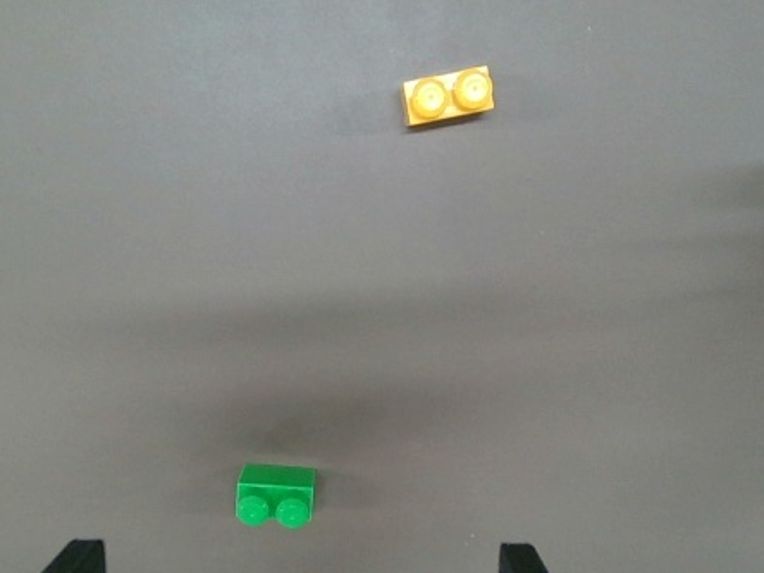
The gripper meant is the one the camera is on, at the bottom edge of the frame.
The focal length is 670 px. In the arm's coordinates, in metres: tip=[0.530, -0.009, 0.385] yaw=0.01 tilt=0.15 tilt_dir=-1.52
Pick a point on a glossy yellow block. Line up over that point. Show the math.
Glossy yellow block: pixel (463, 92)
Spot straight below the gripper: (331, 269)
Gap right in the picture: about 0.098 m
Gap up in the picture: about 0.133 m
Picture right, in the arm's axes = (cos(yaw), sin(yaw)) = (cos(0.01), sin(0.01)) = (1.000, 0.010)
Picture up, in the arm's axes = (-sin(yaw), cos(yaw)) = (-0.010, 1.000)
Move = gap right * picture right + gap up * picture up = 0.098 * (1.000, 0.010) + 0.133 * (-0.010, 1.000) = (0.097, 0.134) m
Goal = tip + move = (0.530, -0.009) + (0.097, 0.134) = (0.627, 0.125) m
Distance to move = sqrt(0.097^2 + 0.134^2) = 0.165 m
Already lined up (within 0.02 m)? 0.165 >= 0.02, so no
